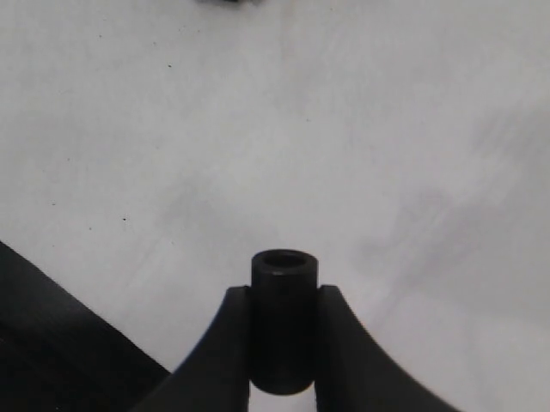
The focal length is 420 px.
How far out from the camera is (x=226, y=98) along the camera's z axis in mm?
280

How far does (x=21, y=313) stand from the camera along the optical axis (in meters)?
0.280

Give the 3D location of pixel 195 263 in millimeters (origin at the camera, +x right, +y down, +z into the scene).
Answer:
(-55, 50, 279)

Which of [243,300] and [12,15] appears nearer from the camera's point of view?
[243,300]

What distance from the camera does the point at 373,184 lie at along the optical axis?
27.4 cm

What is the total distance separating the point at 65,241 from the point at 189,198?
8.7cm

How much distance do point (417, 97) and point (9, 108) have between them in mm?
270

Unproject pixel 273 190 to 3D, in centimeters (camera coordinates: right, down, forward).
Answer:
(-0.4, 0.2, 27.7)

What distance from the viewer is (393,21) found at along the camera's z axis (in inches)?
10.82

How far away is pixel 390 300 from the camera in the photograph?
272 mm

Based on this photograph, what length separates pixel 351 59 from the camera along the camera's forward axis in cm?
27.6

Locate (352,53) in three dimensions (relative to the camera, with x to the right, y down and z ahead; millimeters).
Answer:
(47, -87, 276)

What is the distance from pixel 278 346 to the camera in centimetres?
10.4

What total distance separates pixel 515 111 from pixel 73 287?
1.008ft

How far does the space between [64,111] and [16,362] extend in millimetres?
168

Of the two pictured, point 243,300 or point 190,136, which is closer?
point 243,300

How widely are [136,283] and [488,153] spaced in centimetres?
24.2

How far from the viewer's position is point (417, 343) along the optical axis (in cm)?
27.1

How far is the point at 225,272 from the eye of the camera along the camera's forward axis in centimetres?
27.8

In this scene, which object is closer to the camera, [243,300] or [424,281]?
[243,300]

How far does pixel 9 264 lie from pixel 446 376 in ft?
0.956
